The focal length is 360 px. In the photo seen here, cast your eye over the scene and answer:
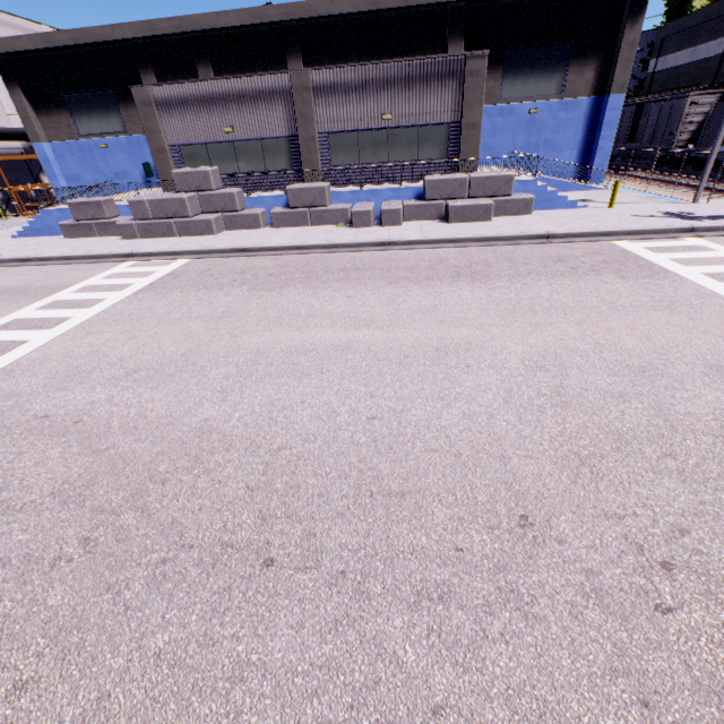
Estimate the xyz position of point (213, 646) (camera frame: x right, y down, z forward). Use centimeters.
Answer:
(-129, 247, 314)

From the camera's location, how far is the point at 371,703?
2.75 meters

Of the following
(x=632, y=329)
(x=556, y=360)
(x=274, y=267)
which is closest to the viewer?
(x=556, y=360)

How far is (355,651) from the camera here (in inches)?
120

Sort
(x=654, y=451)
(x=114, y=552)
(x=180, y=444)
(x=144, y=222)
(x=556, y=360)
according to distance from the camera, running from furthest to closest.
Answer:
(x=144, y=222) → (x=556, y=360) → (x=180, y=444) → (x=654, y=451) → (x=114, y=552)

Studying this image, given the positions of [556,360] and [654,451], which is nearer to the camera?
[654,451]

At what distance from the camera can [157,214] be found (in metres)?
17.3

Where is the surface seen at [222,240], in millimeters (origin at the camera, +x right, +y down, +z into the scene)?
(-6350, -5527, 16453)

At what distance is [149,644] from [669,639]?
4.40 m

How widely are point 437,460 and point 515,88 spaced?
27.8m

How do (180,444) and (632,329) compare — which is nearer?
(180,444)

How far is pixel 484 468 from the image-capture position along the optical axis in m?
4.61

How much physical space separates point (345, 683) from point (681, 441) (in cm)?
498

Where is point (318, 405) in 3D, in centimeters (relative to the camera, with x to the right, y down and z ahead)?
(-72, 72, 595)

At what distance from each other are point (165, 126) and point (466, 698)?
24.2 m

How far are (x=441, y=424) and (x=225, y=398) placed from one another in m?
3.68

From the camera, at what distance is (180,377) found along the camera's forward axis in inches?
276

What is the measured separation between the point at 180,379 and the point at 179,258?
399 inches

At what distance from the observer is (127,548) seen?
3.99 meters

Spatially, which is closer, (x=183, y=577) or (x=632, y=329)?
(x=183, y=577)

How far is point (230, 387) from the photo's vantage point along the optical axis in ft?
21.6

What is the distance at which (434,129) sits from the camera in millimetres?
17781

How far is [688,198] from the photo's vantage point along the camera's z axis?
1855 centimetres
